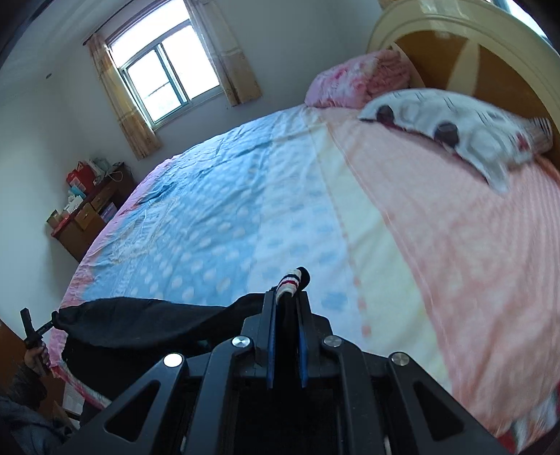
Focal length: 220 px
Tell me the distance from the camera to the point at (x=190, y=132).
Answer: Somewhere near 215.7 centimeters.
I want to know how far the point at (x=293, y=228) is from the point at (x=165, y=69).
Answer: roughly 253.1 centimeters
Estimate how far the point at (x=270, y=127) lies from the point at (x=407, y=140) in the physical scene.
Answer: Roughly 72.4 centimeters in a straight line.
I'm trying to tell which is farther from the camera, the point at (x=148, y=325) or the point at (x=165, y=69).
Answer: The point at (x=165, y=69) is further away.
